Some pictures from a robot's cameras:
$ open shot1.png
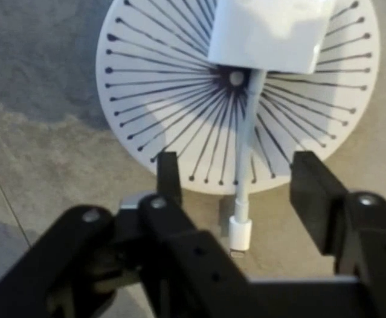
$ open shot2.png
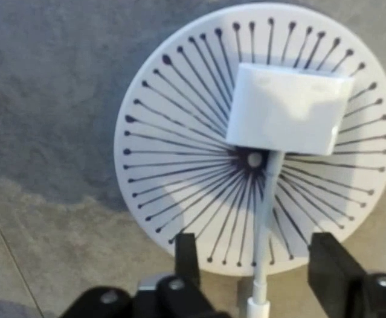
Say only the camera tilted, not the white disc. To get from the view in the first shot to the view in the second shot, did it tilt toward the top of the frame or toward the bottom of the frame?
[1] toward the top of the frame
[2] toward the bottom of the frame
[1]
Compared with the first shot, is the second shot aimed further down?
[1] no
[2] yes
[1]
